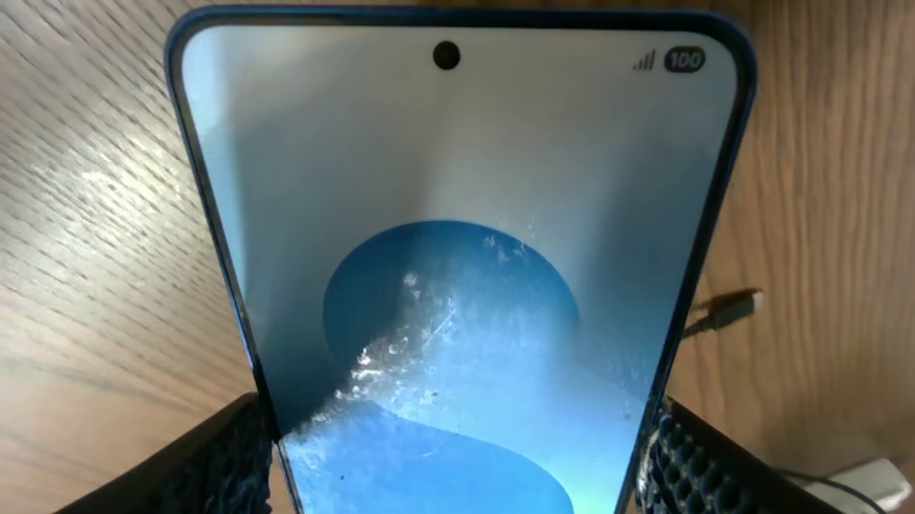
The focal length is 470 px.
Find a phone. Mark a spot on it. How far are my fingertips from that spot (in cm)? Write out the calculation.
Where the fingertips would meet: at (456, 421), depth ≈ 9.5 cm
Phone: at (462, 163), depth ≈ 6.3 cm
Ahead = object depth - fingertip depth = 6.3 - 9.5 = -3.2 cm
Right of the fingertips ≈ 0.1 cm
Down from the fingertips ≈ -4.6 cm
Total distance = √(ahead² + right² + down²) = √((-3.2)² + 0.1² + (-4.6)²) = 5.6 cm
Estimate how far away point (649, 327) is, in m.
0.074
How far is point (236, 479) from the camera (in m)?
0.080
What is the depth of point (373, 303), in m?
0.074
